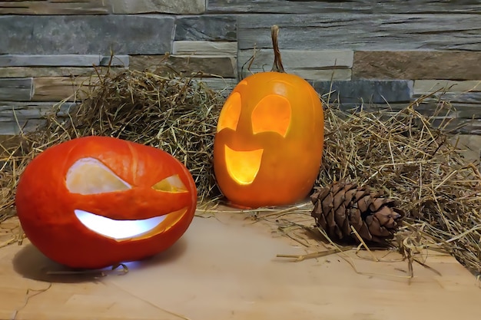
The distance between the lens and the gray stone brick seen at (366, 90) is 97.3 cm.
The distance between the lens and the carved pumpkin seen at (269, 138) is 78.4 cm.
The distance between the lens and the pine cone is 67.5 cm.
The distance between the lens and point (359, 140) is 89.8 cm.
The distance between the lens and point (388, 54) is 96.4 cm.
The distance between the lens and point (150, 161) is 63.0 cm.
